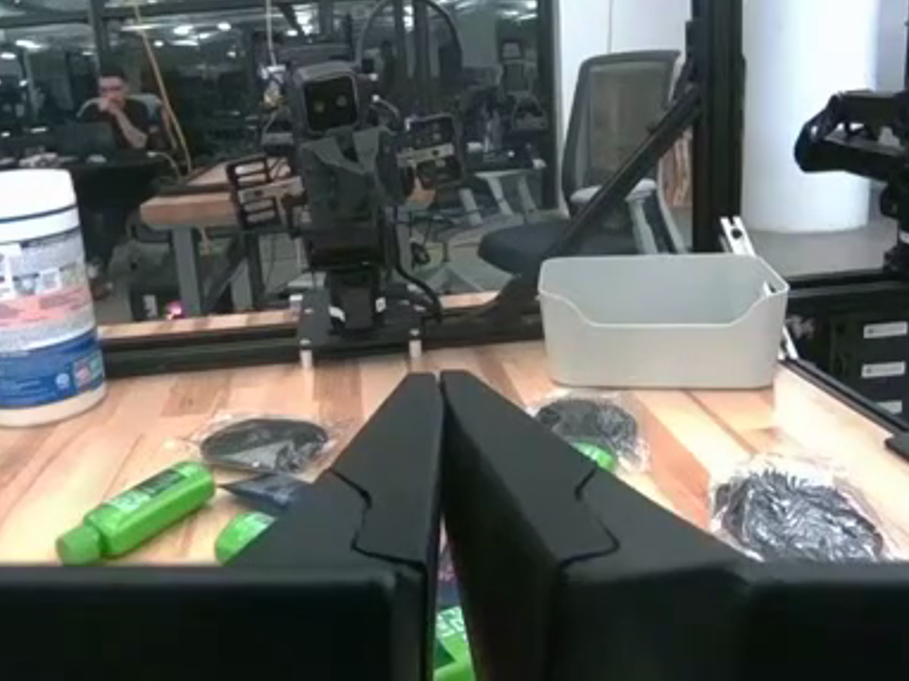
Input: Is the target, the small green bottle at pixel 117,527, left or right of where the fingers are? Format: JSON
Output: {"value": "left"}
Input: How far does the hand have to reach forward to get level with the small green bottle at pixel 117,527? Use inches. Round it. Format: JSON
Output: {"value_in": 11}
